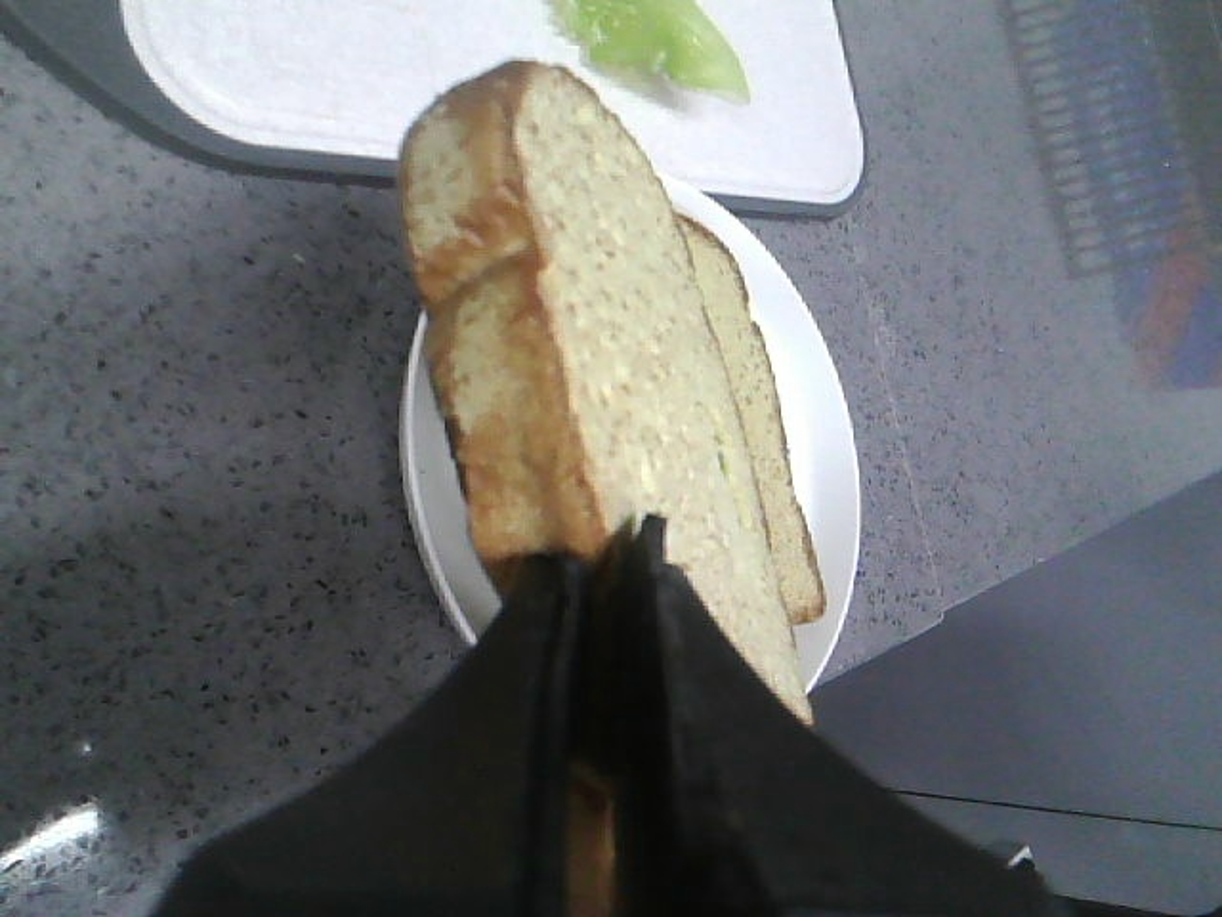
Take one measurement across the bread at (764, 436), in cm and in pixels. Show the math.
Real size ≈ 13.8 cm
Edge pixels: (708, 229), (814, 620)
Size in pixels = sqrt((814 - 708)^2 + (620 - 229)^2) = 405 px
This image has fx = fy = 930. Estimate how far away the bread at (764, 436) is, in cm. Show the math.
Depth = focal length * real size / size in pixels = 930 * 13.8 / 405 = 31.7 cm
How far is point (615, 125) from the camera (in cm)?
16.1
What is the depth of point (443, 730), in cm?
7.8
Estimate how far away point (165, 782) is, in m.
0.20
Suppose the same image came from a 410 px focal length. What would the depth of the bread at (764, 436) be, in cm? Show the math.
Depth = focal length * real size / size in pixels = 410 * 13.8 / 405 = 14.0 cm
